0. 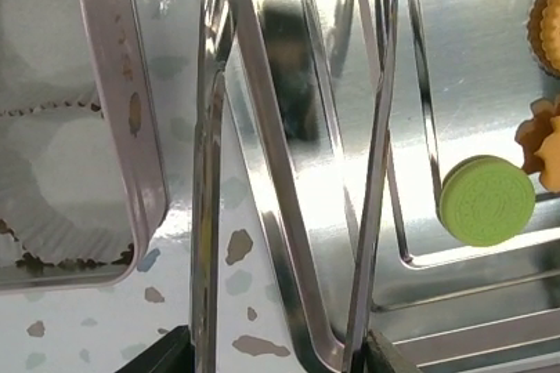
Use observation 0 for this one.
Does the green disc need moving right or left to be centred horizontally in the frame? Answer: left
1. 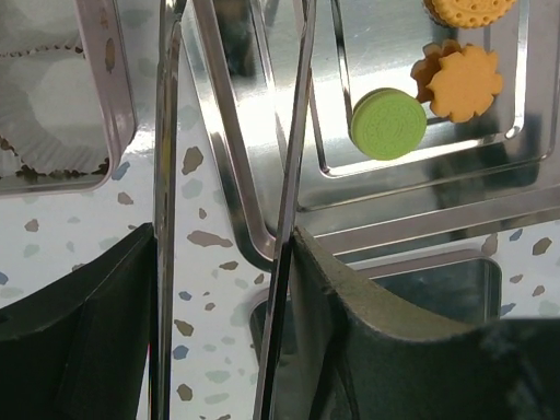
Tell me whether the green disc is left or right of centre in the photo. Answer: right
